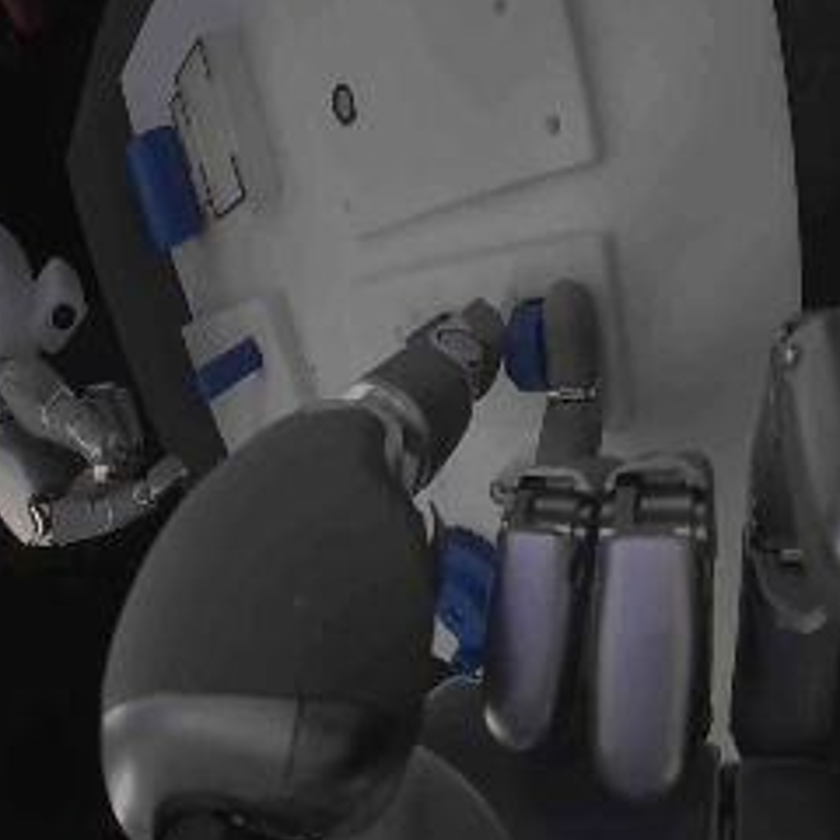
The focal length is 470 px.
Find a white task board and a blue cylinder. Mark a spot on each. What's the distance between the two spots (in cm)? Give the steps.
White task board: pixel (460, 57), depth ≈ 12.5 cm
Blue cylinder: pixel (162, 180), depth ≈ 23.8 cm
Offset in the image plane ≈ 18.4 cm
Depth offset = 23.8 − 12.5 = 11.3 cm
Total distance = √(offset in the image plane² + depth offset²) = √(18.4² + 11.3²) = 21.6 cm
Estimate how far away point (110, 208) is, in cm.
41.5
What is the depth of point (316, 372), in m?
0.25
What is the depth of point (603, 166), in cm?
12.3
